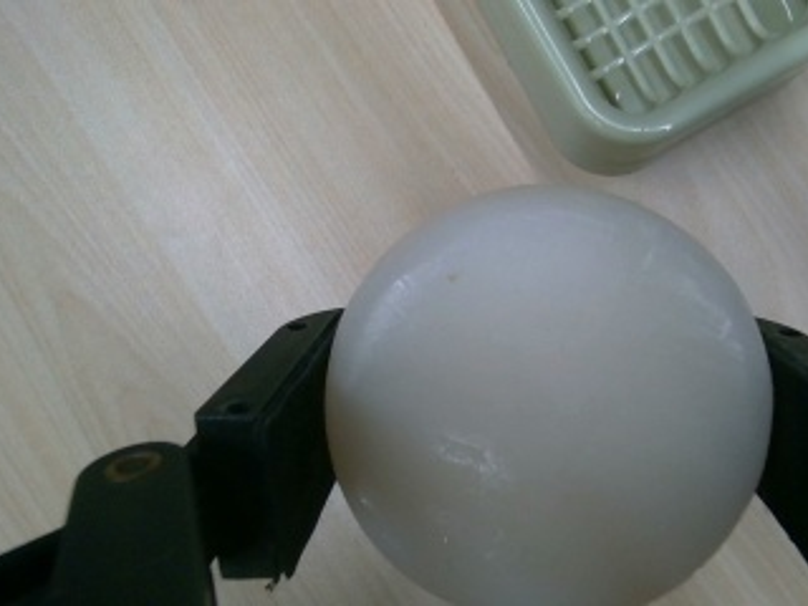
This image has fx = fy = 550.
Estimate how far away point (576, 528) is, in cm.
7.4
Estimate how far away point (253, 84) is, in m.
0.172
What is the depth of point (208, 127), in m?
0.173
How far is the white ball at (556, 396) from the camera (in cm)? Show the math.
True span ≈ 6.2 cm
Endpoints: (326, 396), (768, 396)
Apparent span = 768 - 326 = 442 px
Distance from the camera = focal length × true span / apparent span = 550 × 6.2 / 442 = 7.7 cm
